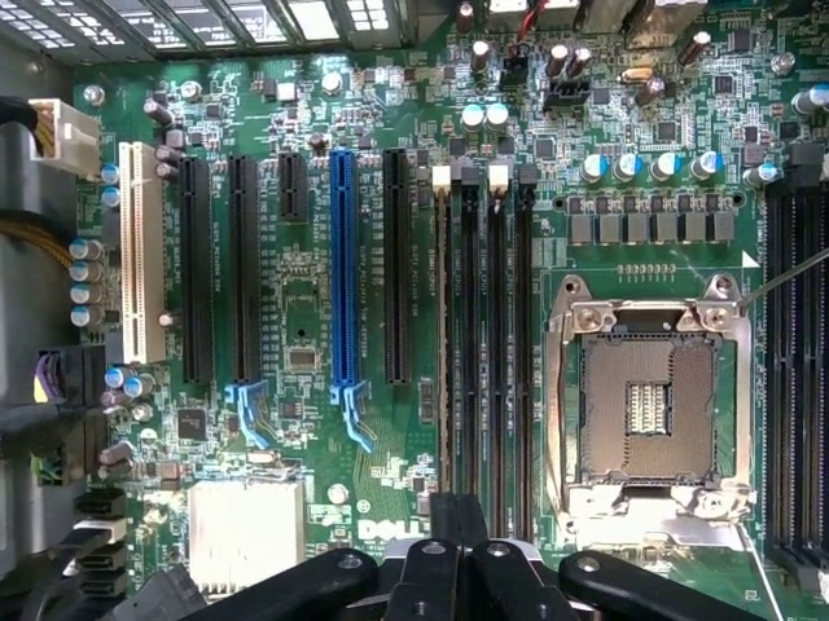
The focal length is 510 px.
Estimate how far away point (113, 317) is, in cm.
21.3
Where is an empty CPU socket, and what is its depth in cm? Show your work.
Pixel: (648, 403)
Opposite edges: (648, 484), (649, 334)
Size in the image = sqrt((649 - 648)^2 + (484 - 334)^2) = 150 px
Physical size ≈ 5.8 cm
Depth = focal length * physical size / size in the image = 510 * 5.8 / 150 = 19.7 cm
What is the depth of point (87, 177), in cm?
20.8
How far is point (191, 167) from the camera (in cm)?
19.9
